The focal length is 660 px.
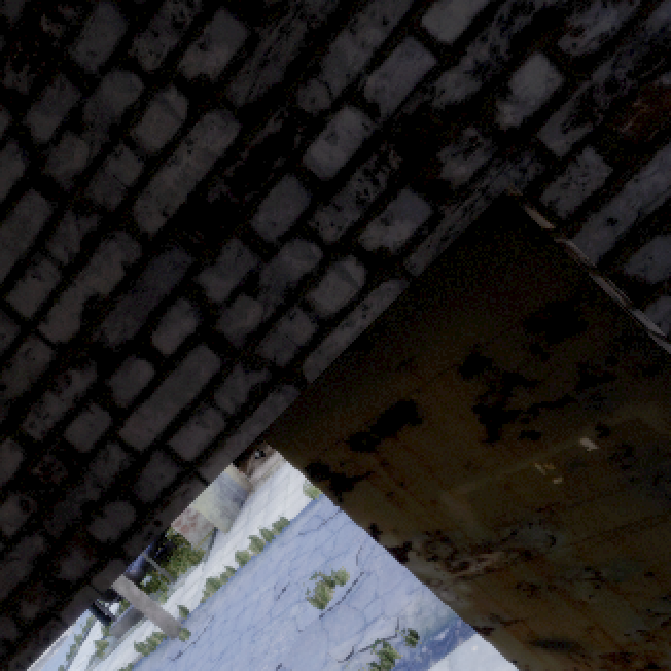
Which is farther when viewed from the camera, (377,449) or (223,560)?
(223,560)

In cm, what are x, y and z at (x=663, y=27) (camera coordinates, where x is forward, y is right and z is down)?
(351, 144, -136)

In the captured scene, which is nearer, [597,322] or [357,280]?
[357,280]

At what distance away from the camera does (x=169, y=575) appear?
72.8ft

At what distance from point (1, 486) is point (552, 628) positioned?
451cm

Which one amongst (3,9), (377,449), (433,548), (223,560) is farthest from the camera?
(223,560)

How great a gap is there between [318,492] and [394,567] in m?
6.33

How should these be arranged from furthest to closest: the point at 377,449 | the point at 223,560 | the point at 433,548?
the point at 223,560 > the point at 433,548 > the point at 377,449

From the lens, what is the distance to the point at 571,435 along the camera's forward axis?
456 cm

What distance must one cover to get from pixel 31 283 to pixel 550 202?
282cm

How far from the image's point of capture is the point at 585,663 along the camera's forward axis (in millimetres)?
5656

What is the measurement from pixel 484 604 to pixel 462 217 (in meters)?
3.62

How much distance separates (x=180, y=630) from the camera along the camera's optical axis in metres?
17.3

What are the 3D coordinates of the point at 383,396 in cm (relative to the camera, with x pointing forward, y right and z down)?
(491, 31, 47)

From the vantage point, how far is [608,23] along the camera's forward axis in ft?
11.5

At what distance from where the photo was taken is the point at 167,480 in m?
3.86

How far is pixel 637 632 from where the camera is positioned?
5.28 metres

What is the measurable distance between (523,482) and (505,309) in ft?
4.56

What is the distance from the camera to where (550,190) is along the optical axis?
362 centimetres

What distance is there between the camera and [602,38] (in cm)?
351

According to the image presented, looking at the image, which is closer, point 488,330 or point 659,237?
point 659,237

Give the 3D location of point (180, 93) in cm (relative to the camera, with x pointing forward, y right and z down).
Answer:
(349, -83, -123)

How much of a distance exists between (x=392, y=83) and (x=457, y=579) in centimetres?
402
